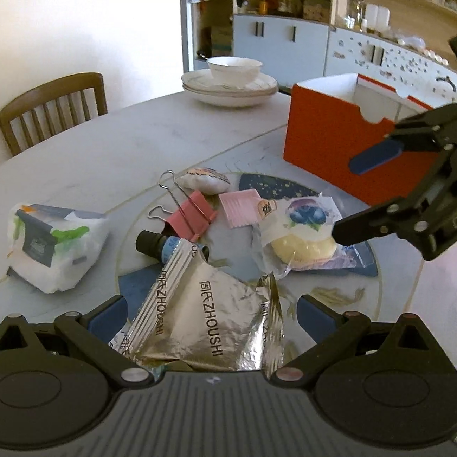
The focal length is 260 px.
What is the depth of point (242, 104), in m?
0.448
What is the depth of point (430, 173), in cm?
10.4
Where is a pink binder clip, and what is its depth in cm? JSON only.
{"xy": [191, 214], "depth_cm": 24.1}
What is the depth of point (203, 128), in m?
0.412
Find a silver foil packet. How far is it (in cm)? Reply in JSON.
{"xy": [204, 312], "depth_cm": 14.8}
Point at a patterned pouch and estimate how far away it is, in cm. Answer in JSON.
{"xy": [203, 180], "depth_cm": 25.1}
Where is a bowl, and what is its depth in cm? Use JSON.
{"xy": [230, 84], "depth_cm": 46.6}
